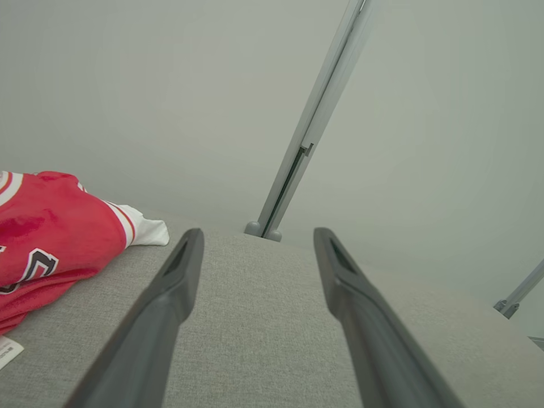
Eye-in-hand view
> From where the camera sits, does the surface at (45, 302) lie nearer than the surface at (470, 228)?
yep
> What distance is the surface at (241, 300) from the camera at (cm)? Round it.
roughly 30 cm
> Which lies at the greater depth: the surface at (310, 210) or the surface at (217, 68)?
the surface at (310, 210)
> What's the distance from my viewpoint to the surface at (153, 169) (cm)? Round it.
roughly 69 cm
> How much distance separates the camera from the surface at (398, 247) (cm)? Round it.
roughly 87 cm
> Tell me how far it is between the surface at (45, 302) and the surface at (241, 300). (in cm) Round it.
roughly 18 cm
